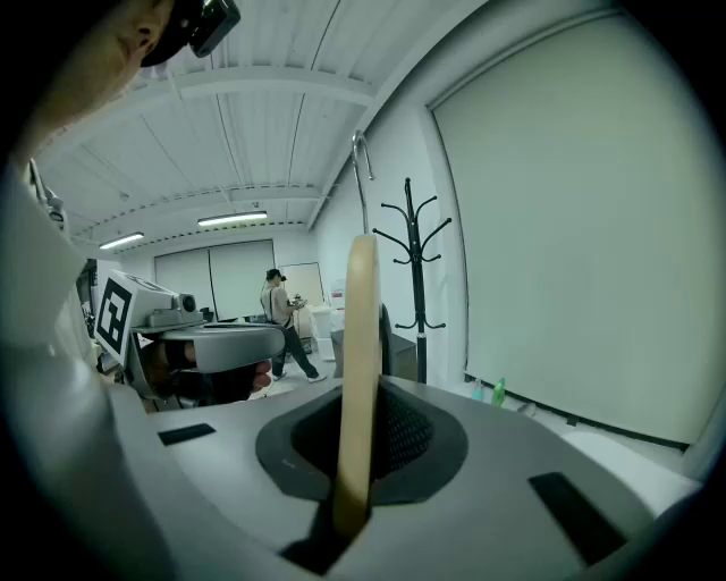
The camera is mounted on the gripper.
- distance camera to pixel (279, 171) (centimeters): 200
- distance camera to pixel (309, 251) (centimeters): 426
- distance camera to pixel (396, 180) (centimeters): 121
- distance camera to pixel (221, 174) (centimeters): 163
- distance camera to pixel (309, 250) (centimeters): 426
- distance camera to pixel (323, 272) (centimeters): 382
